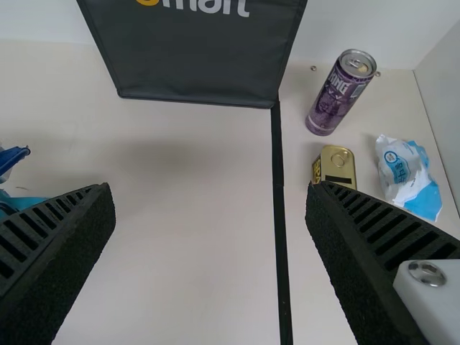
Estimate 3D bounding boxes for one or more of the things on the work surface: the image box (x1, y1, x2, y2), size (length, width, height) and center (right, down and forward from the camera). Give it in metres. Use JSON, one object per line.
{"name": "purple drink can", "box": [305, 50, 377, 136], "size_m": [0.055, 0.054, 0.152], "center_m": [0.173, -0.118, 0.463]}
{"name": "blue white plastic packet", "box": [375, 134, 442, 221], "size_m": [0.135, 0.080, 0.076], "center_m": [0.292, 0.005, 0.457]}

